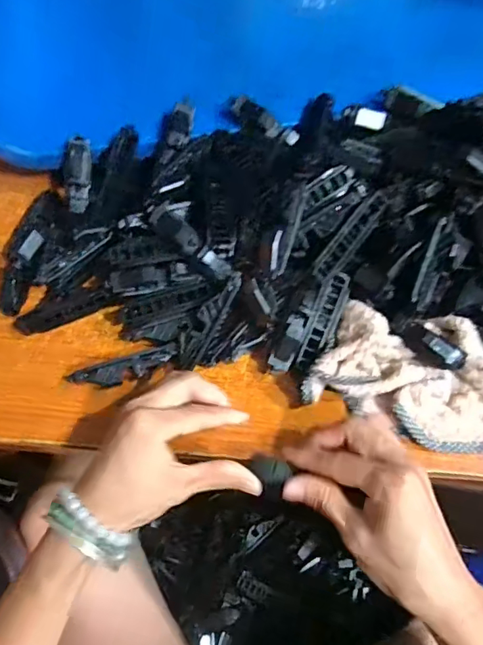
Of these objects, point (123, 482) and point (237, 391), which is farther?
point (237, 391)

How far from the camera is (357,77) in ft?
2.24

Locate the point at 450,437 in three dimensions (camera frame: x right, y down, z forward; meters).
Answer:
(0.148, 0.083, 0.359)

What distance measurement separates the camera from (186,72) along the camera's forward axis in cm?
63.5

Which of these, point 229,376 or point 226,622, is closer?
point 229,376

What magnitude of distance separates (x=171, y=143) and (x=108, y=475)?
0.828 feet

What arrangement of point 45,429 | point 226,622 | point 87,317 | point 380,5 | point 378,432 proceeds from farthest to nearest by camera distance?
point 380,5, point 226,622, point 87,317, point 45,429, point 378,432

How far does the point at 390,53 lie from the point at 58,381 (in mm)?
567

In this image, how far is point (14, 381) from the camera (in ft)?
1.20

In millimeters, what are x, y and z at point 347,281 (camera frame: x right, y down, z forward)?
(77, -28, 377)

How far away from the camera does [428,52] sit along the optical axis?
25.73 inches

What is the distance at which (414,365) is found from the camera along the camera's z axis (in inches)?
14.33

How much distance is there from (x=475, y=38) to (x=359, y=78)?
0.13 m

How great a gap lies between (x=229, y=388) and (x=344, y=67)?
494 mm

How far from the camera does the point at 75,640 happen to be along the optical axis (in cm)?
39.9

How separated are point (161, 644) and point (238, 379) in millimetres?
268

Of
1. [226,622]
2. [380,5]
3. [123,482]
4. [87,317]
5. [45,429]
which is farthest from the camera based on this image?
[380,5]

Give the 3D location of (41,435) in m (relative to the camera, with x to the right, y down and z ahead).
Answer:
(-0.147, 0.083, 0.352)

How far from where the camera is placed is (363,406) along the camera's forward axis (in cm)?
36.8

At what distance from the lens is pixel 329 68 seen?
2.229 feet

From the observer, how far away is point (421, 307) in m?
0.36

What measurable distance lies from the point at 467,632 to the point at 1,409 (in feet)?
1.09

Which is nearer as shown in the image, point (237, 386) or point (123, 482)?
point (123, 482)
